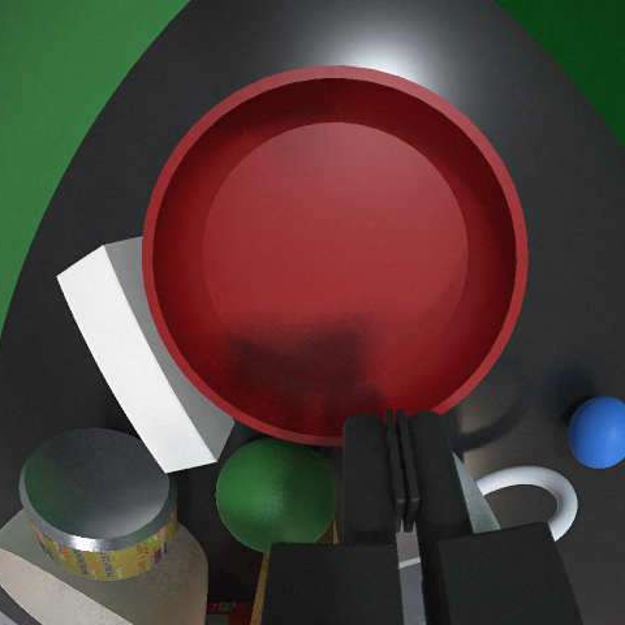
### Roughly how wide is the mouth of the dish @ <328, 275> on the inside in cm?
13.3 cm

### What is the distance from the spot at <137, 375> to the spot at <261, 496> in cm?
7.0 cm

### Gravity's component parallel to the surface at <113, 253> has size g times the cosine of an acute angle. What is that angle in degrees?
1 deg

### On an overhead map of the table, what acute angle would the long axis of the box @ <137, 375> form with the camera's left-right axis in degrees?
68 deg

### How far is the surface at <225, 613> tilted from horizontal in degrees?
90 deg

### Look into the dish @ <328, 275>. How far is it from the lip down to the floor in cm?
2.7 cm

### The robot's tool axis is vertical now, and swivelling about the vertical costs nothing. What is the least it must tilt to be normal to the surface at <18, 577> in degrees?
87 deg

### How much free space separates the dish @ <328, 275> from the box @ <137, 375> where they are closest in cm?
0.5 cm

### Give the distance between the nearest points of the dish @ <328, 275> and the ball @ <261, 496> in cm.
0.8 cm

